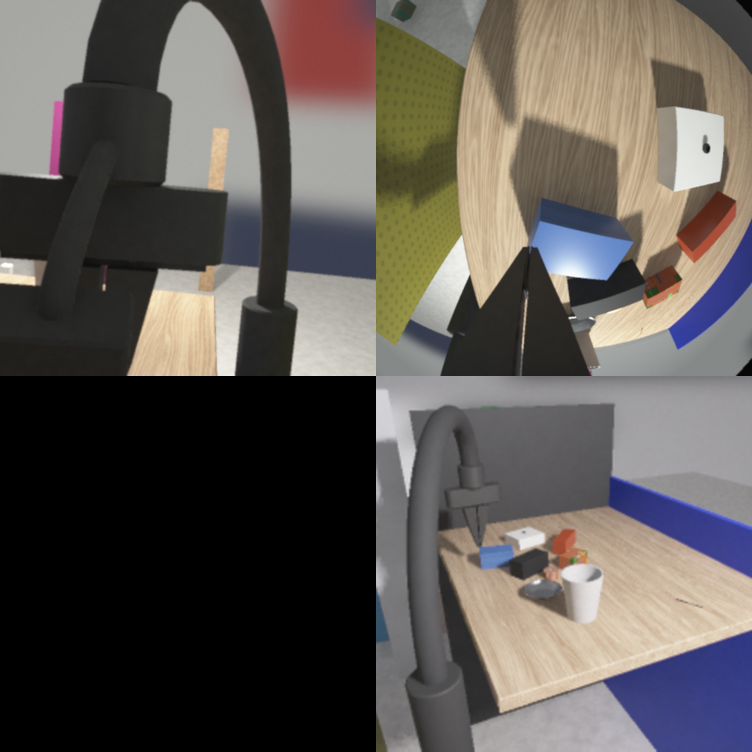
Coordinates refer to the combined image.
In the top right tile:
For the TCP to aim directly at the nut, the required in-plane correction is 18 cm right and 9 cm up.
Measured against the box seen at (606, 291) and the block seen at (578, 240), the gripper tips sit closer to the block.
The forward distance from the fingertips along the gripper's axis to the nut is 2 cm.
